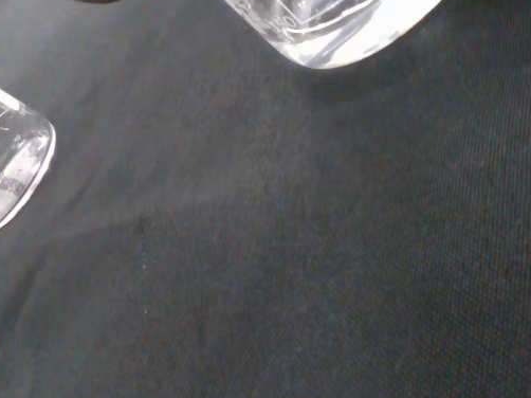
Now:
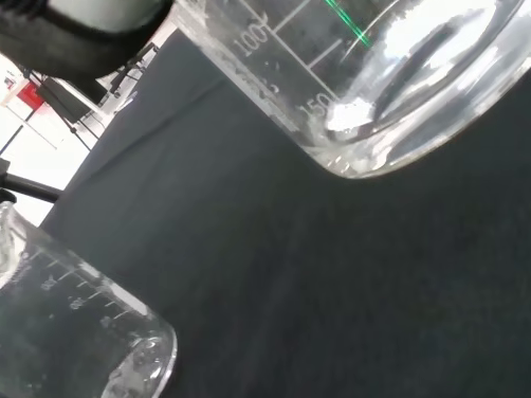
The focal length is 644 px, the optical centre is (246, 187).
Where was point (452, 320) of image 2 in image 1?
[273, 85]
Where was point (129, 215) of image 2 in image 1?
[32, 26]
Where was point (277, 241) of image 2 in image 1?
[150, 34]
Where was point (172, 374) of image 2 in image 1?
[49, 167]
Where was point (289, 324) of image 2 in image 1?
[147, 109]
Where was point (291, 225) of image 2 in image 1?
[164, 17]
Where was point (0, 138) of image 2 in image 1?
out of view
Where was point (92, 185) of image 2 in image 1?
[5, 1]
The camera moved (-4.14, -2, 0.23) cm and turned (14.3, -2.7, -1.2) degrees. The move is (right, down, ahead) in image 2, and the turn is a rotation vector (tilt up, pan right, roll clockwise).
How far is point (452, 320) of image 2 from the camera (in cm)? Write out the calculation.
In image 1: (273, 85)
Lens distortion: small
Corrected for the turn = (273, 85) rotated by (-14.3, 2.7, 1.2) degrees = (304, 248)
Shift in x = 304 − 452 = -148 px
Pixels from centre = 304 − 246 = 58 px
Depth = (focal length × move right − pixels from centre × move ahead) / shift = (644 × (-4.14) − 58 × 0.23) / (-148) = (-2666.16 − 13.34) / (-148) = -2679.5 / (-148) = 18.1 cm
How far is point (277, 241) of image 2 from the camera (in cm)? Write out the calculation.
In image 1: (150, 34)
Lens distortion: small
Corrected for the turn = (150, 34) rotated by (-14.3, 2.7, 1.2) degrees = (185, 196)
Shift in x = 185 − 277 = -92 px
Pixels from centre = 185 − 246 = -61 px
Depth = (focal length × move right − pixels from centre × move ahead) / shift = (644 × (-4.14) − (-61) × 0.23) / (-92) = (-2666.16 − (-14.03)) / (-92) = -2652.13 / (-92) = 28.8 cm
